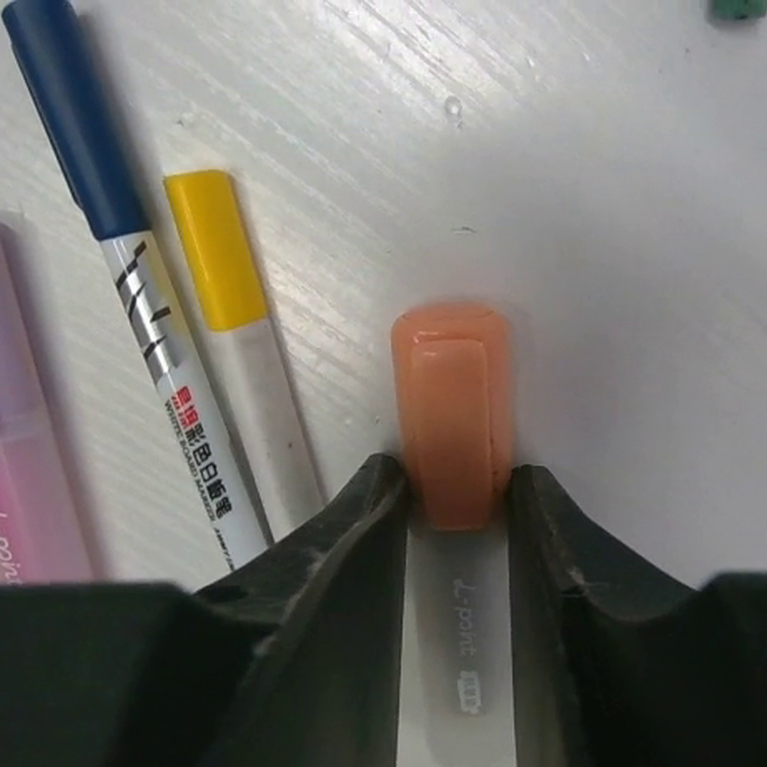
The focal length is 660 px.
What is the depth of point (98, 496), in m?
0.152
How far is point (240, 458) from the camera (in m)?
0.144
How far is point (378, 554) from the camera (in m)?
0.088
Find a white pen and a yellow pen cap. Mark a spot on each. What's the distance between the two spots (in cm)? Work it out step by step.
White pen: pixel (45, 32), depth ≈ 11.4 cm
Yellow pen cap: pixel (203, 203), depth ≈ 12.4 cm
Offset across the image ≈ 3.6 cm
Depth offset = 12.4 − 11.4 = 1.0 cm
Distance = √(offset across the image² + depth offset²) = √(3.6² + 1.0²) = 3.7 cm
